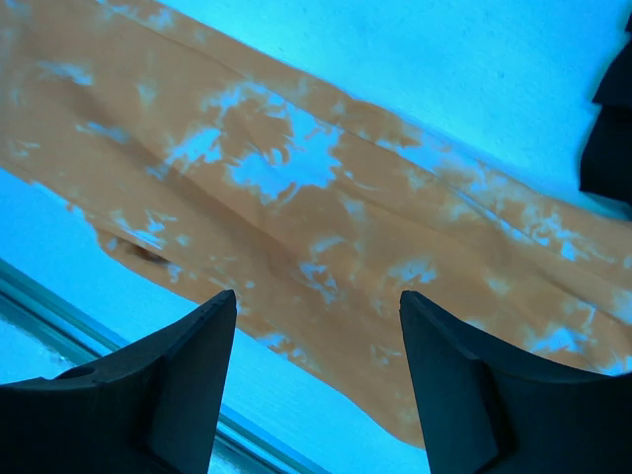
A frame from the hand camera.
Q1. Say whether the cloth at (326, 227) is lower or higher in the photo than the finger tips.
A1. higher

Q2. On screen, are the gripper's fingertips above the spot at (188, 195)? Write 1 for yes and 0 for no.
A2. 0

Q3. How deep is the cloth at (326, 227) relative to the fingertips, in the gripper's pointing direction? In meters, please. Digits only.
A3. 0.107

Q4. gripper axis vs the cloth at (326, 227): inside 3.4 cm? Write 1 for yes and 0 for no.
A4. 0

